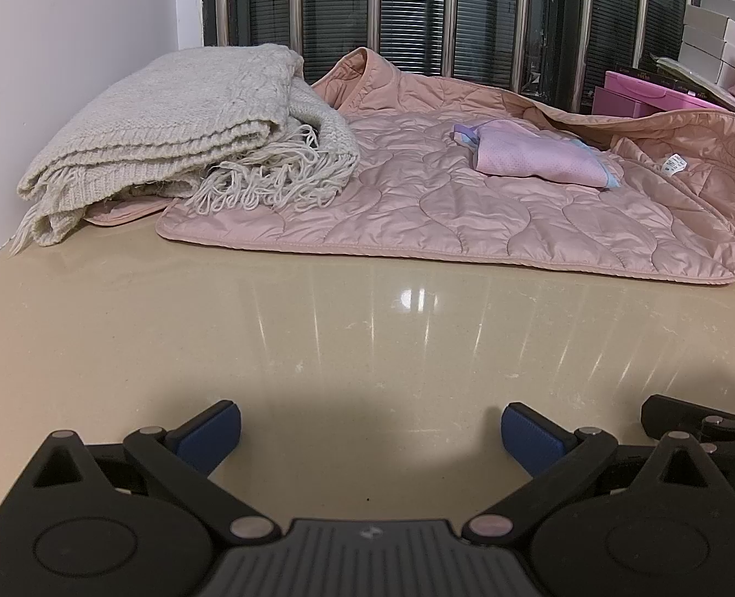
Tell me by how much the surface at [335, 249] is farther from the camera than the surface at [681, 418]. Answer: About 13.8 cm.
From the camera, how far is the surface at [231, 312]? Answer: That's 21.1 cm.
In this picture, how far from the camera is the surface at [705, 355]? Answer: 17.8 cm or so.
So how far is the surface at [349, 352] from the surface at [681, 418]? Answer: Just about 14.7 cm.
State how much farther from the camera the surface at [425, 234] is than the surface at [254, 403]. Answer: About 10.6 cm further away.
